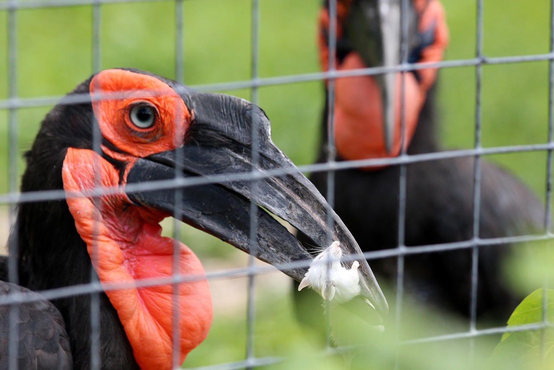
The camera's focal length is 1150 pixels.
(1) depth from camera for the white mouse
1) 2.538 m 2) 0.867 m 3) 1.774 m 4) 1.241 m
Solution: 2)
